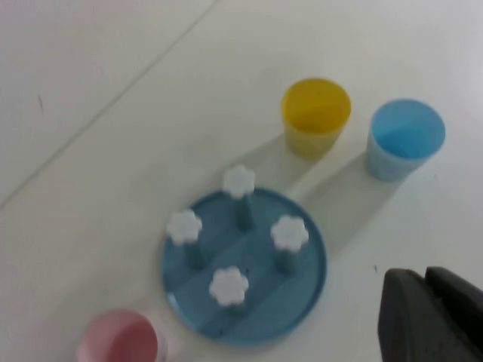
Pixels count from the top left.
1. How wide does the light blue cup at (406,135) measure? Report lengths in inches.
3.7
